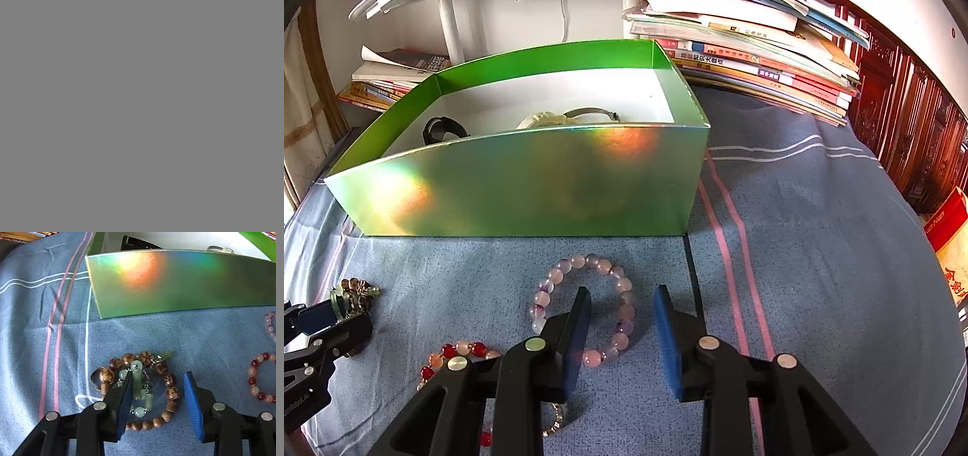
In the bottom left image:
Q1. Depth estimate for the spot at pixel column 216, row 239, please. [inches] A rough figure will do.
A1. 10 inches

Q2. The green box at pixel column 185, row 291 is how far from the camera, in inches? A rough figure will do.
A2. 6 inches

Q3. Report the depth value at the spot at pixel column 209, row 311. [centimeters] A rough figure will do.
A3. 17 centimeters

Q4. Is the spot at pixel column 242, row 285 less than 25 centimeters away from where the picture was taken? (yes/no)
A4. yes

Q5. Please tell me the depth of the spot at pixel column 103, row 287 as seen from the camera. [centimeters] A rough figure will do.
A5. 13 centimeters

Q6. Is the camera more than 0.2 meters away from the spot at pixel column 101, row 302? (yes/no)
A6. no

